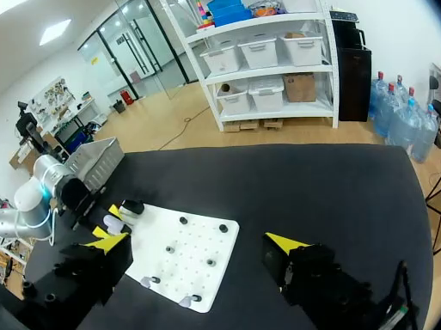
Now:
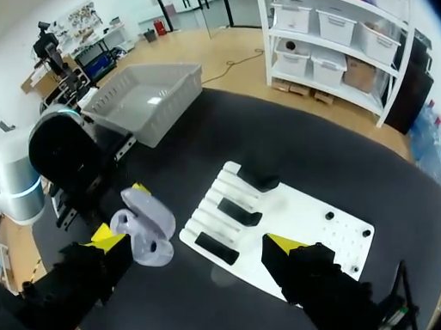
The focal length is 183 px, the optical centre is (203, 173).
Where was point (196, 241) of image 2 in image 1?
hidden
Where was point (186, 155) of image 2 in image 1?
[107, 203]
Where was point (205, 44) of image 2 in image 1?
[166, 106]
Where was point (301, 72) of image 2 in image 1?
[245, 108]
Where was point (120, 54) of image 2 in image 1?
[95, 128]
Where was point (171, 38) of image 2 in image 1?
[138, 105]
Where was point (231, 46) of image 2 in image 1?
[188, 103]
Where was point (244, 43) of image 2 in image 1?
[199, 96]
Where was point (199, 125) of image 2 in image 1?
[117, 182]
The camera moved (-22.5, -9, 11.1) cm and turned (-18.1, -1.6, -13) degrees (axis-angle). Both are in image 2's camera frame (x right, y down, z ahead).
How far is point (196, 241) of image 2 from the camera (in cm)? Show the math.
In image 1: hidden, so can't triangulate
Estimated depth ≈ 24.2 cm
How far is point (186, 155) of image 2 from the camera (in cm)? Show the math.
In image 1: (107, 203)
Lens distortion: too large to triangulate
Estimated depth ≈ 35.9 cm
